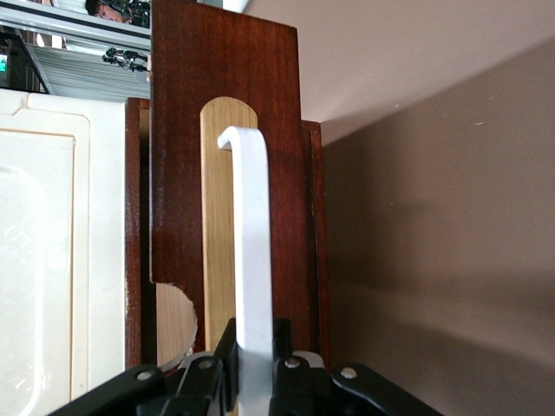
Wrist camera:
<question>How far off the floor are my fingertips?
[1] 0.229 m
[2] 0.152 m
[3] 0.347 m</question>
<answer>[2]</answer>
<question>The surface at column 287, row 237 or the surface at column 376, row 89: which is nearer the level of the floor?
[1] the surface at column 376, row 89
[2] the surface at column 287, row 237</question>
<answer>[1]</answer>
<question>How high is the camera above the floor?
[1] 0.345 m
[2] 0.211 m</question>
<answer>[2]</answer>
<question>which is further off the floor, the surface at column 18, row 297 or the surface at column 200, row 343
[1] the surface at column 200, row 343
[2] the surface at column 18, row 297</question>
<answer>[2]</answer>
